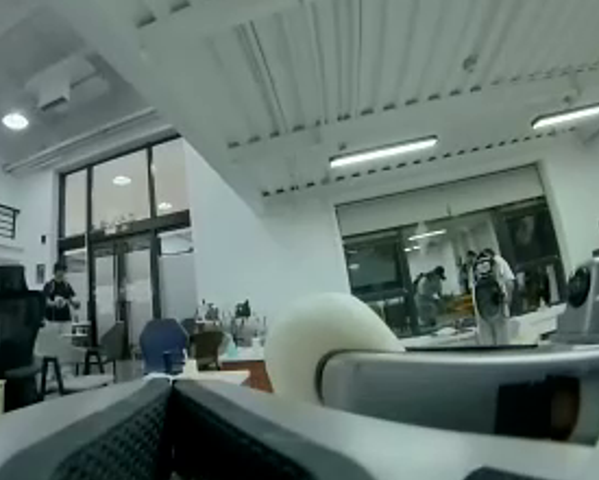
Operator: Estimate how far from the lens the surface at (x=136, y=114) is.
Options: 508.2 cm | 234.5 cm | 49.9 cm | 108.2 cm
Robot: 508.2 cm
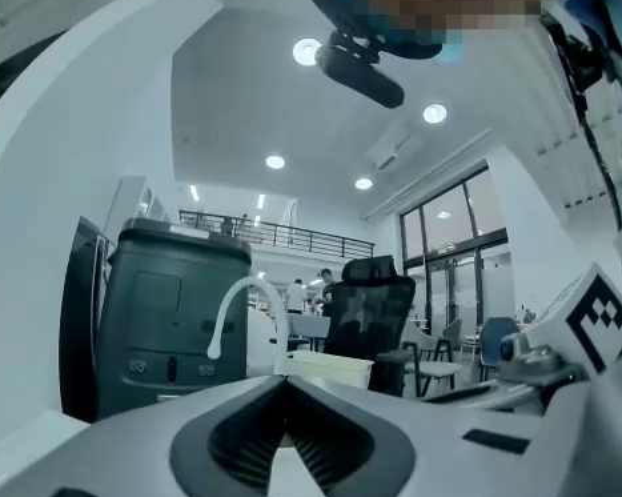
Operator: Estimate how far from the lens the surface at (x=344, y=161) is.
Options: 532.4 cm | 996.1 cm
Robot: 532.4 cm
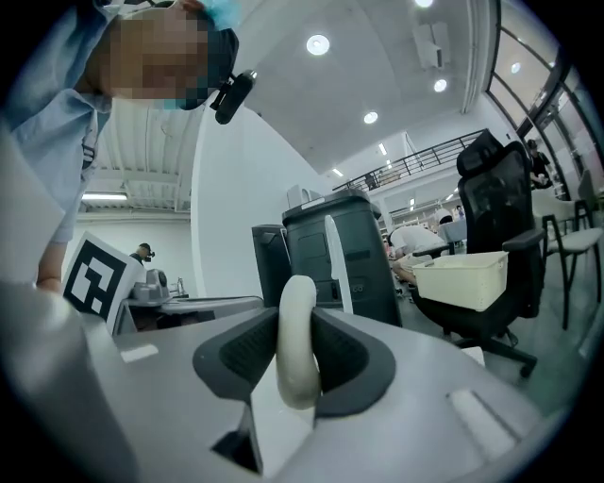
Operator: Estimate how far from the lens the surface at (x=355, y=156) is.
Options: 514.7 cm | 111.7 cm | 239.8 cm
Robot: 514.7 cm
